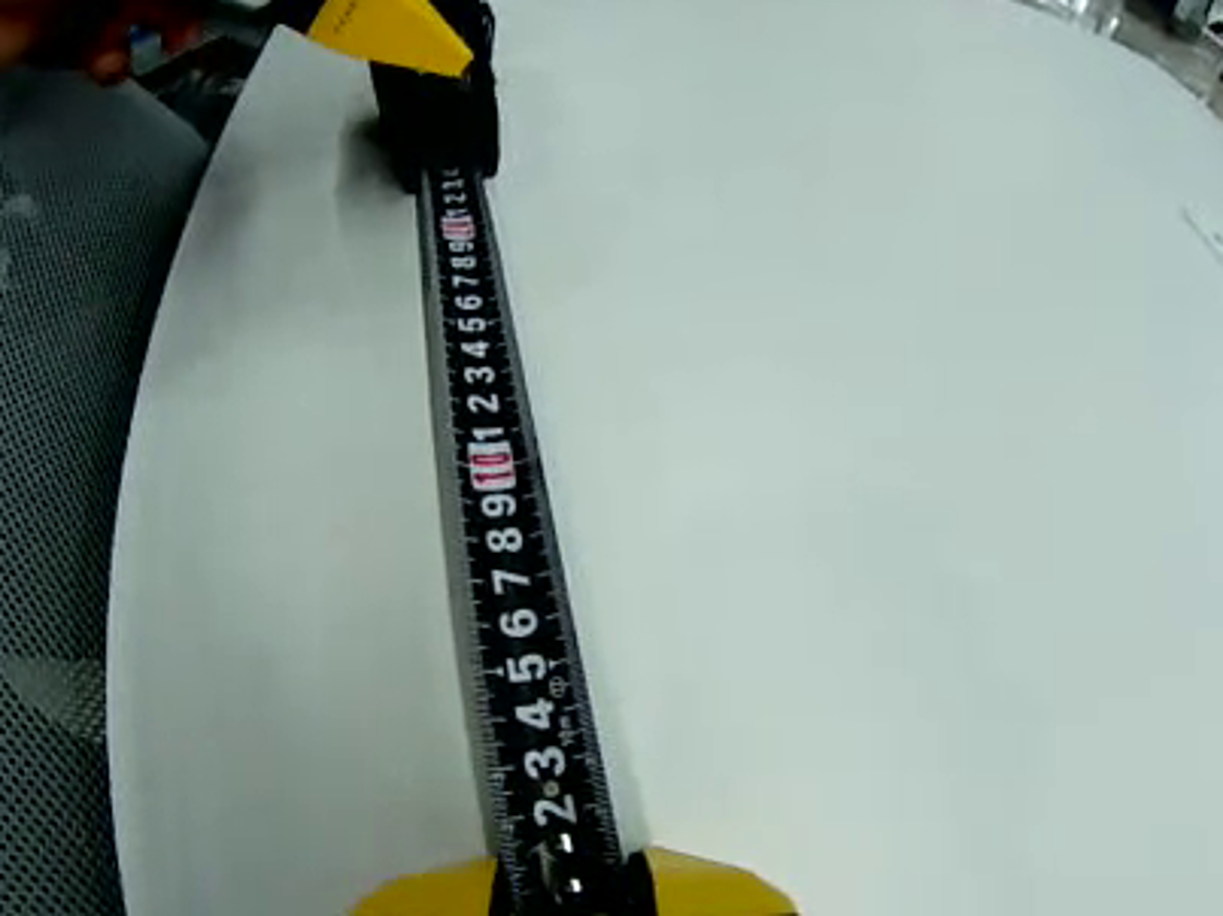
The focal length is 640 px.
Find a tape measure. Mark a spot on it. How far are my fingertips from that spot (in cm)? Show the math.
Where the fingertips would meet: pixel (594, 849), depth ≈ 12.5 cm
Tape measure: pixel (538, 747), depth ≈ 12.1 cm
Ahead = object depth - fingertip depth = 12.1 - 12.5 = -0.4 cm
Right of the fingertips ≈ -1.1 cm
Down from the fingertips ≈ -2.5 cm
Total distance = √(ahead² + right² + down²) = √((-0.4)² + (-1.1)² + (-2.5)²) = 2.8 cm
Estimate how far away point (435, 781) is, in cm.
13.3
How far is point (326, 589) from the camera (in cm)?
15.3
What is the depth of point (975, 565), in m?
0.146
